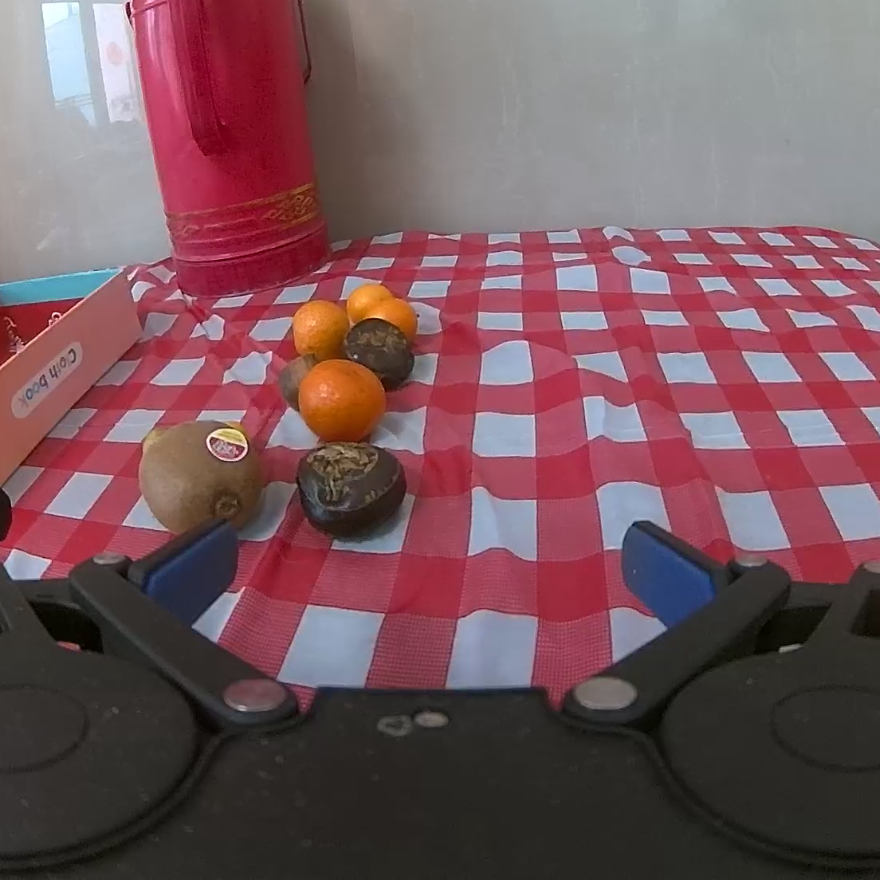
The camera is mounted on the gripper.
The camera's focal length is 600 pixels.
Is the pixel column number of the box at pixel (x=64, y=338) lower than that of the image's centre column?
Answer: yes
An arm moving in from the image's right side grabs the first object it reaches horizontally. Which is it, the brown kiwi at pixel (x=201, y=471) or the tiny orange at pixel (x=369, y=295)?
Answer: the tiny orange
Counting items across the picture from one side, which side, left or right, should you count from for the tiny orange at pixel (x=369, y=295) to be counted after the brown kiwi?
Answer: left
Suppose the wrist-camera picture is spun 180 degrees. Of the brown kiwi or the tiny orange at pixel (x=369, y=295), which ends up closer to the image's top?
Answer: the brown kiwi
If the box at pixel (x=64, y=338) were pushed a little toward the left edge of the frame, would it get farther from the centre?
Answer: yes
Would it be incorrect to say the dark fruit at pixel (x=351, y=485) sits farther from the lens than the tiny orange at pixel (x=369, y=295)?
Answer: yes
